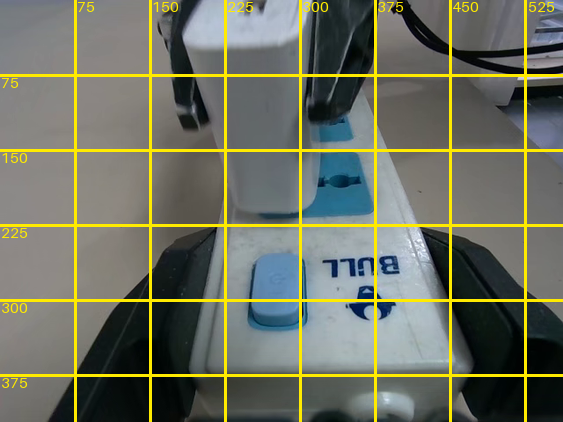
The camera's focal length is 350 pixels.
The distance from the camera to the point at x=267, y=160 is 73 mm.
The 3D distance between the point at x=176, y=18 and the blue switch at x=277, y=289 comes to 66 mm.
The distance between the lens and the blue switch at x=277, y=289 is 76 mm.
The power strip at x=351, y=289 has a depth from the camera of 78 mm.
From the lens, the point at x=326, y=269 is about 83 mm away.
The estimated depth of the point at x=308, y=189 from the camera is 86 mm.
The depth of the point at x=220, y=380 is 68 mm.
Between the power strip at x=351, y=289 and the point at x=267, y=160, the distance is 34 mm.
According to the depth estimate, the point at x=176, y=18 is 79 mm from the camera.
